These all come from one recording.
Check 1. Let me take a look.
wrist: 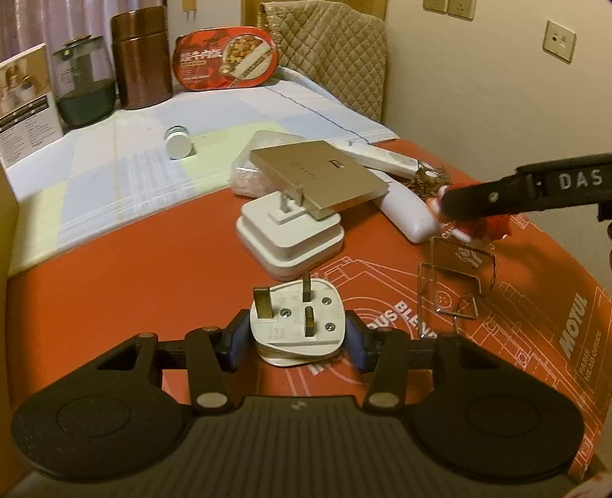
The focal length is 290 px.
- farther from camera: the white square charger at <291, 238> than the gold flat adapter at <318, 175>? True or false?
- false
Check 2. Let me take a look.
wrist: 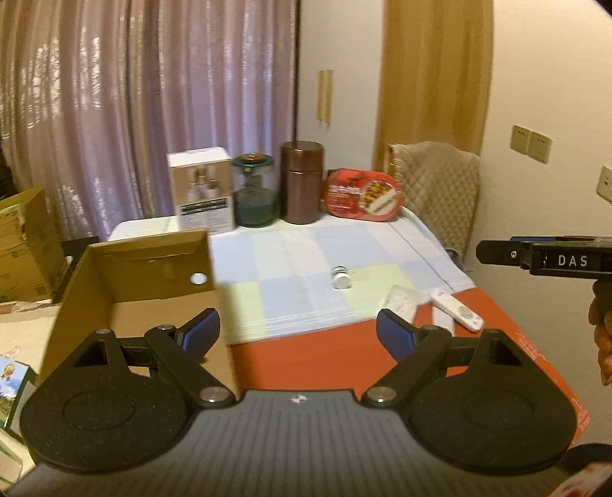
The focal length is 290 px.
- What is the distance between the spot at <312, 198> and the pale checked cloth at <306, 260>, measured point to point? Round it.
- 19 cm
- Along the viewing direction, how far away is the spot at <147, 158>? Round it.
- 128 cm
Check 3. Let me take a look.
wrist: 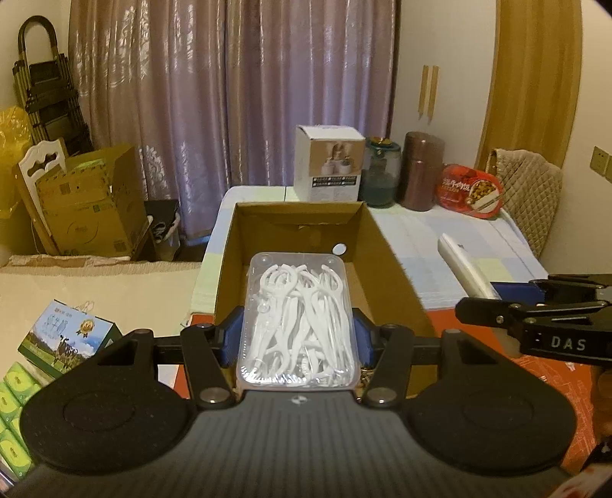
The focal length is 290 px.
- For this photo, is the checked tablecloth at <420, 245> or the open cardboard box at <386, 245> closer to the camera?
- the open cardboard box
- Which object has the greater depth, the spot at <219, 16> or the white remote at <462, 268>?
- the spot at <219, 16>
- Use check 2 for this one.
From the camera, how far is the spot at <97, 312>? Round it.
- 37 cm
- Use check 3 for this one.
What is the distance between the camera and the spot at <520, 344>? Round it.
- 12 cm
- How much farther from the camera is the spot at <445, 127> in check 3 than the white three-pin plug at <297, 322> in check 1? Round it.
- 77 cm
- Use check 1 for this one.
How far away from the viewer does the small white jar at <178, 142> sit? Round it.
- 29 cm
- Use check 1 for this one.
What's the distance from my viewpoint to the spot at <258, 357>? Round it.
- 16 cm
